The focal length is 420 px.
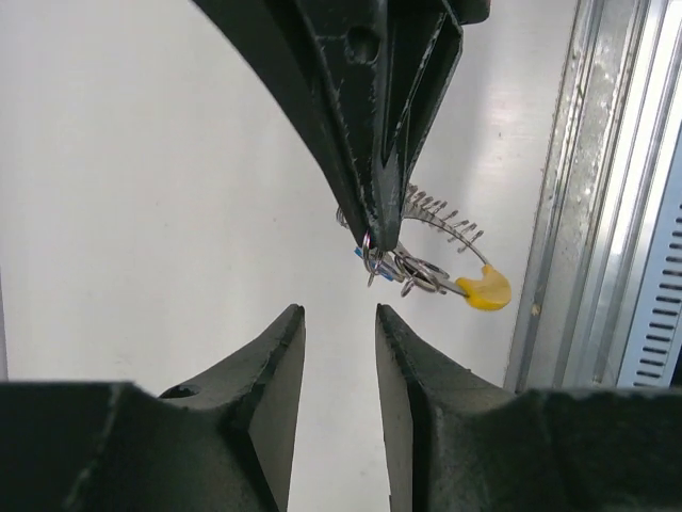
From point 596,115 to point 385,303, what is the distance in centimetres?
24.3

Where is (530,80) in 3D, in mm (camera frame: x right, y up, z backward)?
(157, 150, -345)

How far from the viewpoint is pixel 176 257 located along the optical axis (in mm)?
496

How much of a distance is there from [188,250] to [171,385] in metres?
0.18

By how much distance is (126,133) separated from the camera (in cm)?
49.2

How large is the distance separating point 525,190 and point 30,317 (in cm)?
67.5

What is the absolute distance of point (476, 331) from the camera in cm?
39.3

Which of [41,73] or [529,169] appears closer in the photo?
[529,169]

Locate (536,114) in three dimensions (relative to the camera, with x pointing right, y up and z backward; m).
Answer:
(0.164, 0.122, -0.348)

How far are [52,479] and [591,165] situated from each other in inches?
15.63

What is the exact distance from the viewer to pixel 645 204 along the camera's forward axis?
0.33 meters

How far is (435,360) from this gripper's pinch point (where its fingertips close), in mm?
60

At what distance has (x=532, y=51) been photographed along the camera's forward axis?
0.34m

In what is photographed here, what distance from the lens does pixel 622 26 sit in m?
0.32

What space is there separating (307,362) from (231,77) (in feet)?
1.03

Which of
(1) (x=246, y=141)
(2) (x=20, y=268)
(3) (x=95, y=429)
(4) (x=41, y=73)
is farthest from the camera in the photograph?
(2) (x=20, y=268)

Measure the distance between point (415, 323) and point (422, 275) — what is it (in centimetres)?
25.1

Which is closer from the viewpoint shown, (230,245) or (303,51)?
(303,51)

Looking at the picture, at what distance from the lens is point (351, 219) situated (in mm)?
147

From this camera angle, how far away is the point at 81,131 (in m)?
0.51

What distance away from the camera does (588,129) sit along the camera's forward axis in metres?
0.34

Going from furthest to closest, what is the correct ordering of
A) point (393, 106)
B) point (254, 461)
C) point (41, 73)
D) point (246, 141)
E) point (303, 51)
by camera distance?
point (41, 73), point (246, 141), point (393, 106), point (303, 51), point (254, 461)

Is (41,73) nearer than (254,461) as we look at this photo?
No

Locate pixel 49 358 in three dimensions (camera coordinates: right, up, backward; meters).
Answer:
(-0.426, -0.144, -0.603)

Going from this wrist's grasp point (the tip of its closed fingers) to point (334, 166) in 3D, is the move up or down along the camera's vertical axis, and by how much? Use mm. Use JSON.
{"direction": "up", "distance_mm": 47}

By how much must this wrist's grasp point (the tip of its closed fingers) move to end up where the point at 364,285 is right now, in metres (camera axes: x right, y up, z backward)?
(0.024, -0.007, -0.274)

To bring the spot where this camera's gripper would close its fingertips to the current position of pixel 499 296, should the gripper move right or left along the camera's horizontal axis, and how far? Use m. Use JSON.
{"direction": "right", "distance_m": 0.074}
